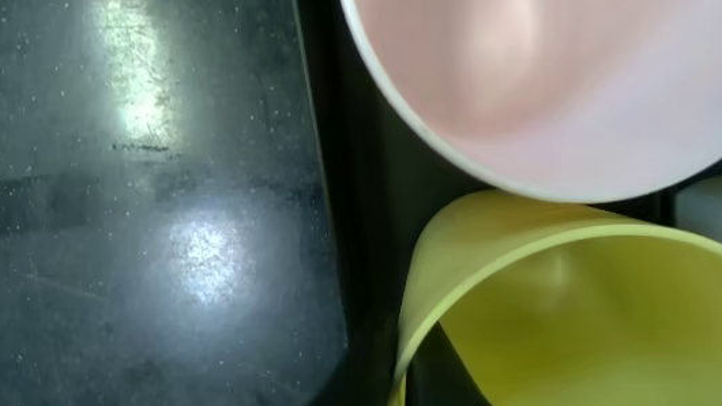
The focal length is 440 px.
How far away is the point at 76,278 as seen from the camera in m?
0.150

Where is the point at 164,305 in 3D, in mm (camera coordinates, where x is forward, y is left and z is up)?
(155, 68, -36)

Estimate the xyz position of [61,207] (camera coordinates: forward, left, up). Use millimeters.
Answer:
(145, 97, -2)

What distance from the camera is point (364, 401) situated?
6.8 centimetres

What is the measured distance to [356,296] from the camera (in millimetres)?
158

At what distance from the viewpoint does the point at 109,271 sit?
15.1 centimetres

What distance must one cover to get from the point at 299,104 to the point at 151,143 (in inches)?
1.94

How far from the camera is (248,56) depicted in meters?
0.145

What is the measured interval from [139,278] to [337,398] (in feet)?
0.363

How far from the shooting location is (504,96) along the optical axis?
0.140 metres

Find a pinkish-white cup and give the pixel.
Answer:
(566, 51)

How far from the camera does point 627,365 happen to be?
126mm

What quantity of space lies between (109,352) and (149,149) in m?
0.072

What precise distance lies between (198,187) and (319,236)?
44mm

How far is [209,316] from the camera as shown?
157 mm
